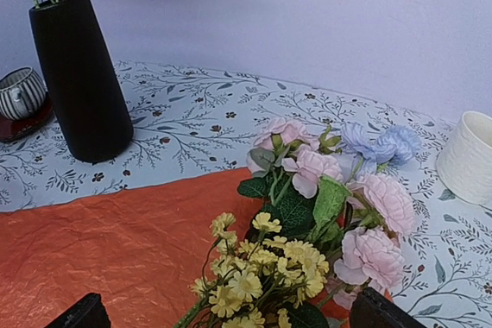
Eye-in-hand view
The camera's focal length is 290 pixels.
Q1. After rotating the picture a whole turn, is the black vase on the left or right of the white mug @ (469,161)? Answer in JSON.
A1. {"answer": "left"}

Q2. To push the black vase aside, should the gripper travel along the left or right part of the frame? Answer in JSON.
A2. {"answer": "left"}

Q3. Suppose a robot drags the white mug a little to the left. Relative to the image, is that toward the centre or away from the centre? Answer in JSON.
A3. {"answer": "toward the centre"}

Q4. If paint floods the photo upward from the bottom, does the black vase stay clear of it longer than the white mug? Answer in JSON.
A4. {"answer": "yes"}

